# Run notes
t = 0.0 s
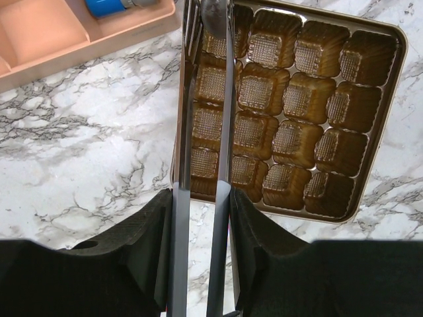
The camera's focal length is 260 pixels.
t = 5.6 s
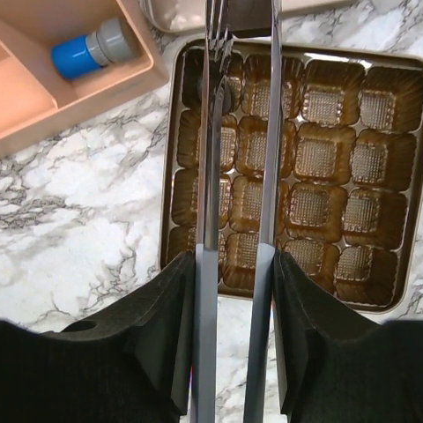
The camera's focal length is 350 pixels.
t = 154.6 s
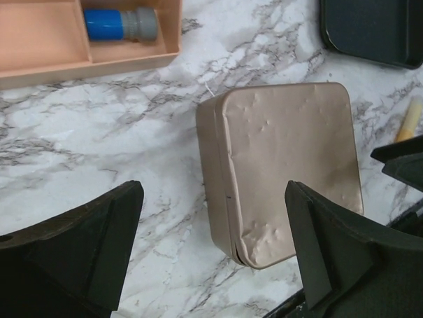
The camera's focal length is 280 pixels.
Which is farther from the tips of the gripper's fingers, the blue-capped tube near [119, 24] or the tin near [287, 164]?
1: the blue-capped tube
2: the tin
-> 1
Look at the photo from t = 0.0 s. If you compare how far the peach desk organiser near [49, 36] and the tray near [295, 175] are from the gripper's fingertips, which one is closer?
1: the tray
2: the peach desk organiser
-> 1
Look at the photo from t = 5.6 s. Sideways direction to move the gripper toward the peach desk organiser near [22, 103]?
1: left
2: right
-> 1
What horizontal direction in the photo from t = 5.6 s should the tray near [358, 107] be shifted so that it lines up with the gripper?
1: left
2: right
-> 1
